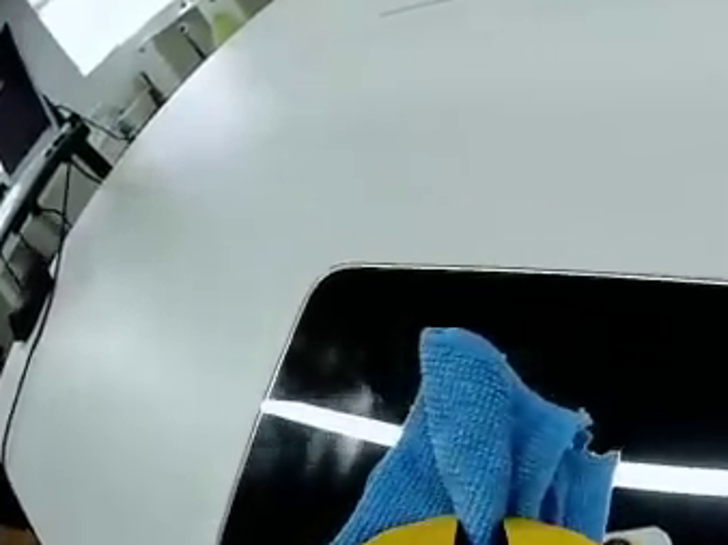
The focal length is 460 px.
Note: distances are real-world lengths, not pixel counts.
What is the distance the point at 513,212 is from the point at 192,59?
524.5 cm

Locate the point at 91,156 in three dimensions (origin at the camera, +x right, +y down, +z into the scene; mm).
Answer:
(-572, -247, 795)

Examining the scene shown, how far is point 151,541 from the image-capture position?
0.606 ft

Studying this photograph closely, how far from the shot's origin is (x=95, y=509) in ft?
0.72

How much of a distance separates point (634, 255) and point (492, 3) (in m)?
0.31

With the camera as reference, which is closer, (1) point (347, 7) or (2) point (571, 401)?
(2) point (571, 401)

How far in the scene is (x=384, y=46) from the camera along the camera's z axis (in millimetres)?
372

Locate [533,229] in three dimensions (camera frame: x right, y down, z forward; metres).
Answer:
(0.070, -0.019, 0.181)

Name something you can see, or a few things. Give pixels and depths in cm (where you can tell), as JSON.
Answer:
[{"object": "round white table", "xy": [604, 95], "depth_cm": 21.2}, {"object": "crumpled blue cleaning cloth", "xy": [474, 451], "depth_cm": 10.1}, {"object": "dark rectangular mirror", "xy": [690, 375]}]

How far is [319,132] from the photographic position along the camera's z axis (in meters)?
0.32

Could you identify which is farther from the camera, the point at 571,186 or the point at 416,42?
the point at 416,42

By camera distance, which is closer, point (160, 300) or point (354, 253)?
point (354, 253)

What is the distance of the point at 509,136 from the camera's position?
0.22 metres

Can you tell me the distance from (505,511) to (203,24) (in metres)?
5.17

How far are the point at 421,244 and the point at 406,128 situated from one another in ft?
0.33

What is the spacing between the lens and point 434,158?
0.24m

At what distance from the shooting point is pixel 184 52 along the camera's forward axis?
4.33 m

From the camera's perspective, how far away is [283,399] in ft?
0.62
